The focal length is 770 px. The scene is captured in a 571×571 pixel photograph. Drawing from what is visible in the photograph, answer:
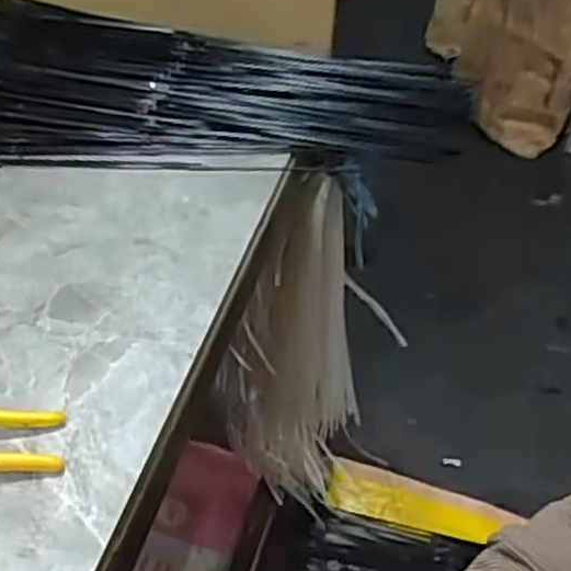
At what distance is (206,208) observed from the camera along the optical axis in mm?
717

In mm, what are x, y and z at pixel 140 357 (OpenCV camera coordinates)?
(-106, 53, 552)

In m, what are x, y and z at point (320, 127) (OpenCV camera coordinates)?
(0.033, -0.163, 0.839)

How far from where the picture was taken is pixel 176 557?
49.57 inches

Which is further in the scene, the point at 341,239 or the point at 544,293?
the point at 544,293

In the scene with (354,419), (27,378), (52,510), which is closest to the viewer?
(52,510)

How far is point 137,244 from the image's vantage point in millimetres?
677

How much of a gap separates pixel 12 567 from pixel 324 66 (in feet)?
2.138

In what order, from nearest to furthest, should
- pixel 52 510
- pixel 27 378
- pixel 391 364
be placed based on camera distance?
1. pixel 52 510
2. pixel 27 378
3. pixel 391 364

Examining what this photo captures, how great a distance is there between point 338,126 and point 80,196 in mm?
279

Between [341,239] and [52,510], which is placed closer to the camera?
[52,510]

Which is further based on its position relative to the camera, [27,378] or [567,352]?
[567,352]

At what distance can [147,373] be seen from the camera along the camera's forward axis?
21.26 inches

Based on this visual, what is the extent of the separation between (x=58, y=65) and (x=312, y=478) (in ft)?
2.525

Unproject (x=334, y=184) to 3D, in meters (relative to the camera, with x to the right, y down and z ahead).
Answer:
(0.057, -0.123, 0.990)

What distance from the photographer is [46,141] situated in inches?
32.38

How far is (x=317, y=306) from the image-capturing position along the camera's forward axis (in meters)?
1.123

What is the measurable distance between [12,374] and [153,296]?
0.134 meters

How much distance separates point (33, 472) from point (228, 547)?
3.153 ft

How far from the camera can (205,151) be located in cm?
81.3

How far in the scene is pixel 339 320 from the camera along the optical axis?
117.0cm

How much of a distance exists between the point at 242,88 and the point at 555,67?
1.648m

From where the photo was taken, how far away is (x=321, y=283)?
1103 mm
